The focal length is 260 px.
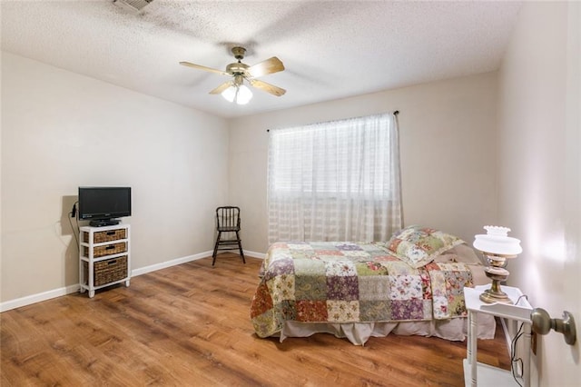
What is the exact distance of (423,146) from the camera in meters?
3.14

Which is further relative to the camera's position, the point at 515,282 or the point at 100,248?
the point at 100,248

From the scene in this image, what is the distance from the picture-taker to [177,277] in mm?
3488

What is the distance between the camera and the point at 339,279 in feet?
7.04

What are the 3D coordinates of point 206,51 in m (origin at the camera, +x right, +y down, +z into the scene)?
(-0.80, -1.36, 2.44)

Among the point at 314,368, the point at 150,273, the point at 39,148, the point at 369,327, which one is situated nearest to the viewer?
the point at 314,368

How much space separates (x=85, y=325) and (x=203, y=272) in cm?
156

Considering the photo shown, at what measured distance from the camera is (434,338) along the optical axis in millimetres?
2127

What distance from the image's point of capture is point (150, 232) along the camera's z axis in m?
3.71

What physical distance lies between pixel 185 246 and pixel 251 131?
2274 millimetres

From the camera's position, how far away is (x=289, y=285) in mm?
2133

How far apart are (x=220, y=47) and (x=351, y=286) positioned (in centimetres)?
244

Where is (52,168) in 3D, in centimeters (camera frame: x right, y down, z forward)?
(-261, -27, 279)

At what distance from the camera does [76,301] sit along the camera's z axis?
2.75 m

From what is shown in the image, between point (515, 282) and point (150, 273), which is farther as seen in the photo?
point (150, 273)

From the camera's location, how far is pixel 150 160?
370 cm

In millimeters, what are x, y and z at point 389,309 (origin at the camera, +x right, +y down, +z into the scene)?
(821, 956, 2109)

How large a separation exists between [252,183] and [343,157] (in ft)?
5.71

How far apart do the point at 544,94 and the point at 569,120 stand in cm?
102

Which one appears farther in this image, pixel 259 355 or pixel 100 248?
pixel 100 248

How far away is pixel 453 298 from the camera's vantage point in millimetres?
2092

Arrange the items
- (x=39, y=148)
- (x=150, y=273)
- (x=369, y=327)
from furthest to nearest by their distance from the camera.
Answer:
(x=150, y=273)
(x=39, y=148)
(x=369, y=327)

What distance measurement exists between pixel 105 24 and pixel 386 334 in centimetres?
344
